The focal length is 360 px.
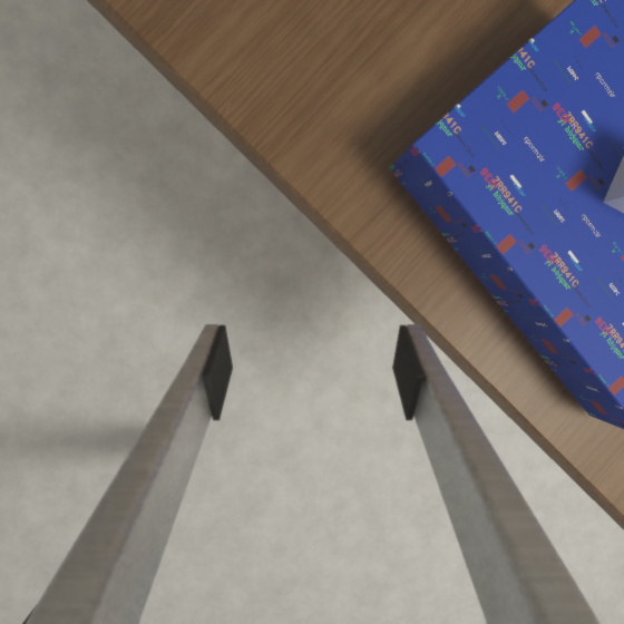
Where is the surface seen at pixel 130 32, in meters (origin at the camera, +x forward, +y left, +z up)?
(0.212, 0.107, 0.165)

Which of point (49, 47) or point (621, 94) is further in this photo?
point (49, 47)

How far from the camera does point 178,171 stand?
3.394 feet

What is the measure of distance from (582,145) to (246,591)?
139.2 centimetres

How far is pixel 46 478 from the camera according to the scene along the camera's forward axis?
1049 mm

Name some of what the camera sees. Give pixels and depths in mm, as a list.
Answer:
- box (543, 195): 198 mm

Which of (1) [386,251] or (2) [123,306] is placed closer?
(1) [386,251]

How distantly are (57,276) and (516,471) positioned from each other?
1552 mm

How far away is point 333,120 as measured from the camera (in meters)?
0.223

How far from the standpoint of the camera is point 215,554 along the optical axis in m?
1.115

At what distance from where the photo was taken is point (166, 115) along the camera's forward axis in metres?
1.022

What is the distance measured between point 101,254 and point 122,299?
137 millimetres

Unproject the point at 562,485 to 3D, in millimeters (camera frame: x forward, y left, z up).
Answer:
(1225, -851, -590)

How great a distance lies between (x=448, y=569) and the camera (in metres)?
1.200

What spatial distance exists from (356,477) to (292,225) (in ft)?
2.668

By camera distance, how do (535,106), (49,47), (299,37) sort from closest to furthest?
(535,106) → (299,37) → (49,47)

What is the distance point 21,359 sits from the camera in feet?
3.353

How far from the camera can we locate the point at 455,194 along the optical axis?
0.193 metres
